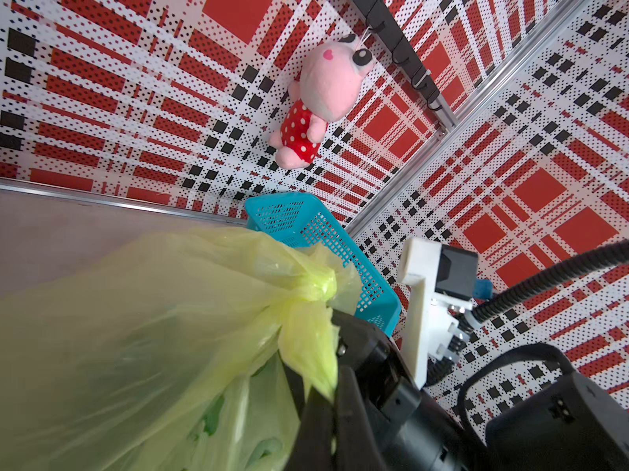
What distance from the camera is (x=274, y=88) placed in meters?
0.451

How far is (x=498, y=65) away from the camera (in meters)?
0.599

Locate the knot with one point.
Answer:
(322, 286)

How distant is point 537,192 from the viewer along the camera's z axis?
0.557 meters

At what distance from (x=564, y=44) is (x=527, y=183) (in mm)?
294

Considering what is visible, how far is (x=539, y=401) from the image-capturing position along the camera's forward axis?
0.466ft

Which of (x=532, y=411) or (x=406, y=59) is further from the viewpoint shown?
(x=406, y=59)

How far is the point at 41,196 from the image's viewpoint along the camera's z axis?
0.391 m

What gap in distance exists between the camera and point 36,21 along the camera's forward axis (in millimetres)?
299

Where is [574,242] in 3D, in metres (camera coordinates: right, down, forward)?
(0.533, 0.014, 0.507)

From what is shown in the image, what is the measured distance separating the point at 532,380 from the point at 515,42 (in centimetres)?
69.9

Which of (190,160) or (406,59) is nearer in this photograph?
(406,59)

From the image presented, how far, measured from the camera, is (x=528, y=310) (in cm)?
55.0

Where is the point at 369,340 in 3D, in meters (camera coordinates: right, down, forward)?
(0.036, 0.062, 0.167)

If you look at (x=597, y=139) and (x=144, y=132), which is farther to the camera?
(x=597, y=139)

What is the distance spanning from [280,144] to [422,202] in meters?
0.467

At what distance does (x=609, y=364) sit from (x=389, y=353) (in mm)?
598

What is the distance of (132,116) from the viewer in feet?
1.337
